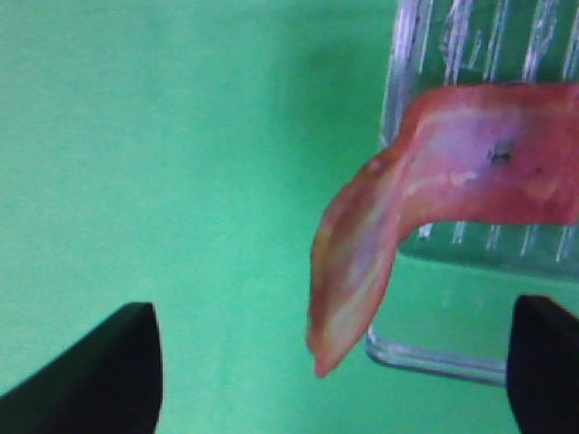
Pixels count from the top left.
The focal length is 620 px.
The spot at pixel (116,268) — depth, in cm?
Approximately 23.1 cm.
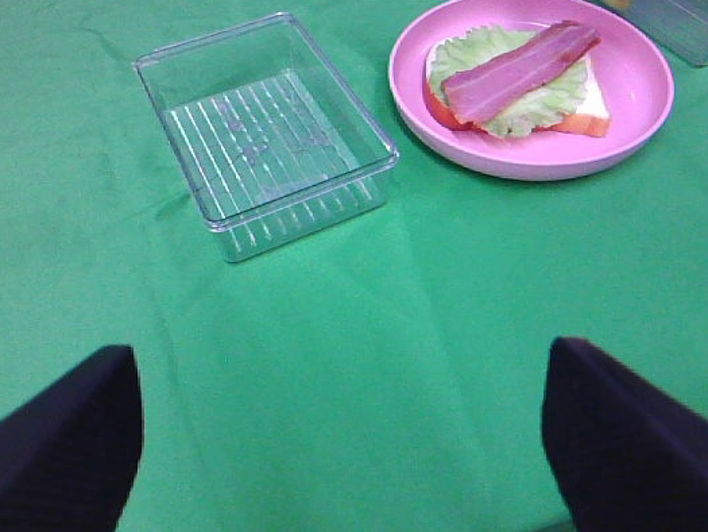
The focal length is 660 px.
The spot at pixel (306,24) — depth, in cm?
Approximately 59.8 cm.
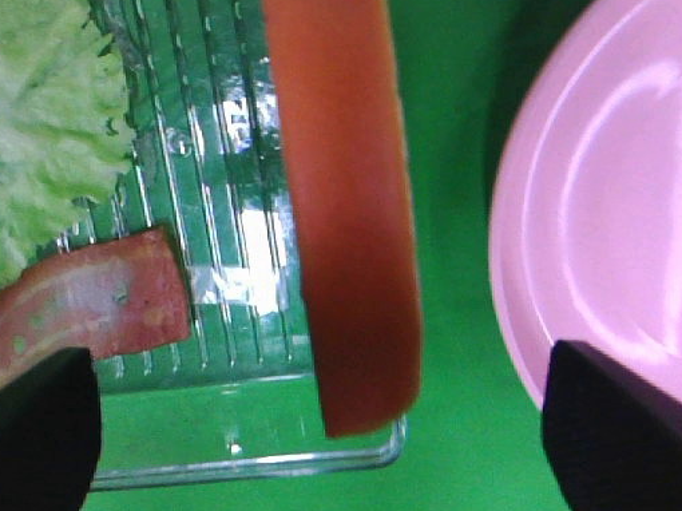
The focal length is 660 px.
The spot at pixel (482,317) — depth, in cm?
Approximately 25.0 cm.
